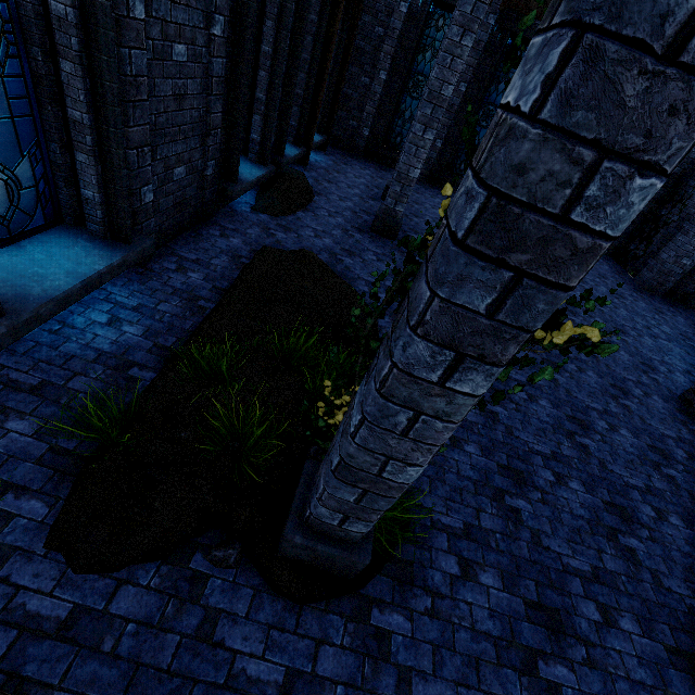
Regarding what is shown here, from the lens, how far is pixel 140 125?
4168 millimetres

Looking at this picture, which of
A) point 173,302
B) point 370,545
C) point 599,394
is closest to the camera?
point 370,545

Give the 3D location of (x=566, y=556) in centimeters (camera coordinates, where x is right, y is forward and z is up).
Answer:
(237, 377, -227)

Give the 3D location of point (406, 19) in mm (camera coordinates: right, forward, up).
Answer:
(2118, 12438, 11757)

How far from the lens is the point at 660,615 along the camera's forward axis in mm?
3605

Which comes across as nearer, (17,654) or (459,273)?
(459,273)

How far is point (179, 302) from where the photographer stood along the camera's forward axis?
4.84 meters

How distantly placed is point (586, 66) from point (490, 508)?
13.4 ft

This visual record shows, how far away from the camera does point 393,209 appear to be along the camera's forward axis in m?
8.65

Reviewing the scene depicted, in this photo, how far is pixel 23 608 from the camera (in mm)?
2254

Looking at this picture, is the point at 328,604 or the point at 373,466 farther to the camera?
the point at 328,604

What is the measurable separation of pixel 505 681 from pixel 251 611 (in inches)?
82.7

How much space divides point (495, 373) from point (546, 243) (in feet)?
1.90

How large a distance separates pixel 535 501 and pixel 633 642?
1378 mm

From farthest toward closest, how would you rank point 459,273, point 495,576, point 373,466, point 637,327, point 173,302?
1. point 637,327
2. point 173,302
3. point 495,576
4. point 373,466
5. point 459,273

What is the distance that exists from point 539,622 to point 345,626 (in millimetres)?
1858

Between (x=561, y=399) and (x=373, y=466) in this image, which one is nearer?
(x=373, y=466)

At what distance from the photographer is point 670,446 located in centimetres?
597

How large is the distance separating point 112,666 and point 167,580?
1.65 ft

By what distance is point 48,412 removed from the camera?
3207mm

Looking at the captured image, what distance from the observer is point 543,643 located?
10.0 ft

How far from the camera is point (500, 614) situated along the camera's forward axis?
123 inches

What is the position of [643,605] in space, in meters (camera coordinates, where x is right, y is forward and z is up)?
(3.09, 3.63, -2.69)
